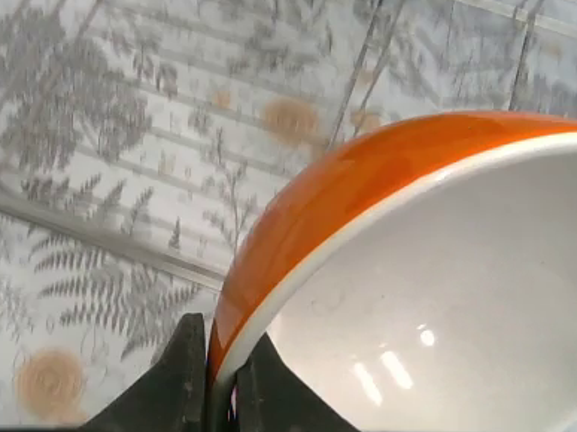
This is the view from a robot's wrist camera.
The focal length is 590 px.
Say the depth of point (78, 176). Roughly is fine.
About 39 centimetres from the camera.

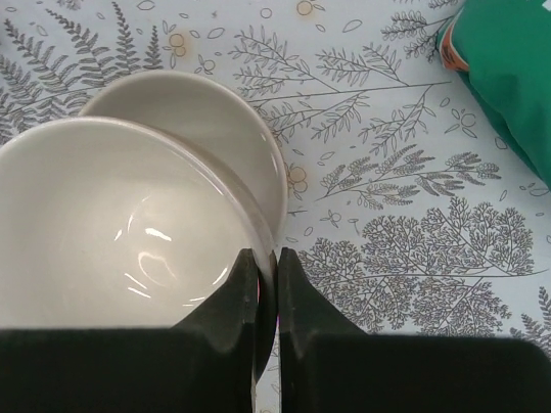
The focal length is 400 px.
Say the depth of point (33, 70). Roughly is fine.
About 25 centimetres from the camera.

